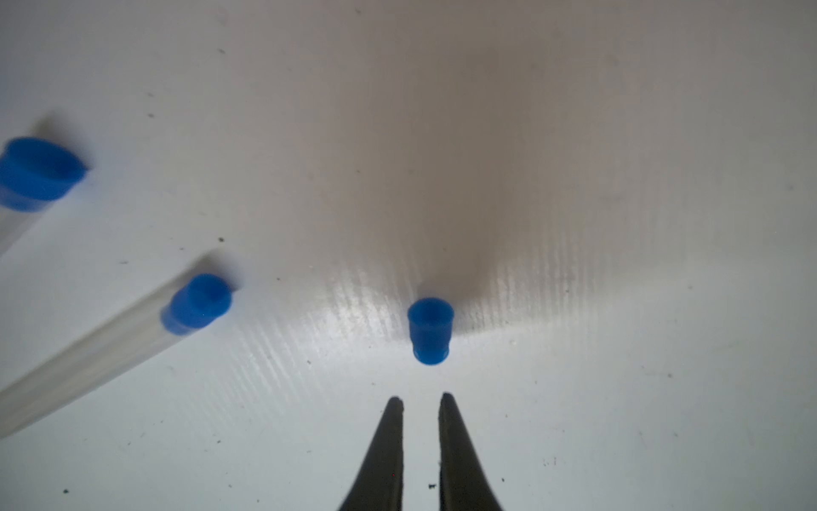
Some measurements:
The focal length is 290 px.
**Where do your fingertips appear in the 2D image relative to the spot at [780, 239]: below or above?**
The fingertips appear below the spot at [780, 239] in the 2D image.

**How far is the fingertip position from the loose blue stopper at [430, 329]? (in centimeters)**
3 centimeters in a straight line.

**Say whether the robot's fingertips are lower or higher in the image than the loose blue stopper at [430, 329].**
The robot's fingertips are lower in the image.

